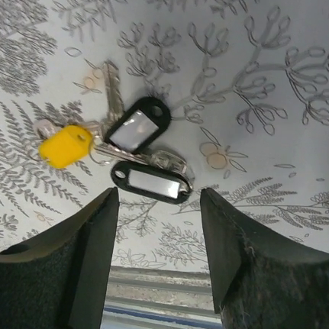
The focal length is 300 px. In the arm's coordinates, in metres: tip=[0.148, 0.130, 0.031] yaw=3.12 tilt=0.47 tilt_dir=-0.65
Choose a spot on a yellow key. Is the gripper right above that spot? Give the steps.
Yellow key: pixel (68, 145)
Going straight down, the gripper lands at: (177, 166)
Error right in the picture: about -0.070 m
Error up in the picture: about 0.000 m
Picture right, in the arm's axes = (cos(yaw), sin(yaw)) = (cos(3.12), sin(3.12)) = (-1.000, 0.022)
Picture up, in the arm's axes = (-sin(yaw), cos(yaw)) = (-0.022, -1.000)
Move = error right * picture right + error up * picture up = -0.070 * (-1.000, 0.022) + 0.000 * (-0.022, -1.000) = (0.070, -0.002) m
New position = tip + move = (0.148, 0.130) + (0.070, -0.002) = (0.218, 0.128) m
Length of the move = sqrt(0.070^2 + (-0.002)^2) = 0.070 m
Lined up (within 0.02 m)? 0.070 >= 0.02, so no
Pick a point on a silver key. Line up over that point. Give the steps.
Silver key: pixel (111, 92)
Going straight down, the gripper lands at: (177, 166)
Error right in the picture: about -0.038 m
Error up in the picture: about 0.038 m
Picture right, in the arm's axes = (cos(yaw), sin(yaw)) = (cos(3.12), sin(3.12)) = (-1.000, 0.022)
Picture up, in the arm's axes = (-sin(yaw), cos(yaw)) = (-0.022, -1.000)
Move = error right * picture right + error up * picture up = -0.038 * (-1.000, 0.022) + 0.038 * (-0.022, -1.000) = (0.037, -0.039) m
New position = tip + move = (0.148, 0.130) + (0.037, -0.039) = (0.185, 0.091) m
Length of the move = sqrt(0.037^2 + (-0.039)^2) = 0.054 m
Lined up to begin with (within 0.02 m)? 0.054 >= 0.02, so no
